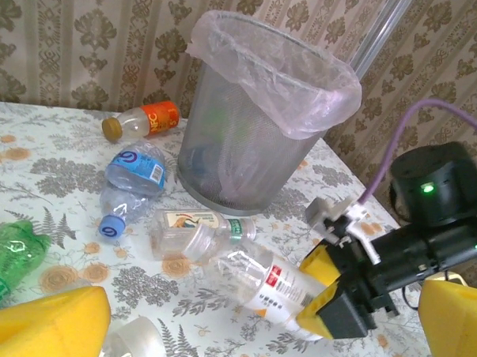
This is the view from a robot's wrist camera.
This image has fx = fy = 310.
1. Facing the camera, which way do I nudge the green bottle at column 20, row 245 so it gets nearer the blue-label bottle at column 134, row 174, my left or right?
left
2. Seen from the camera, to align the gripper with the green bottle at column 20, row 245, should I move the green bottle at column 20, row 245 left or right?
right
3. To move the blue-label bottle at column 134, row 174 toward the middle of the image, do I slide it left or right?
right
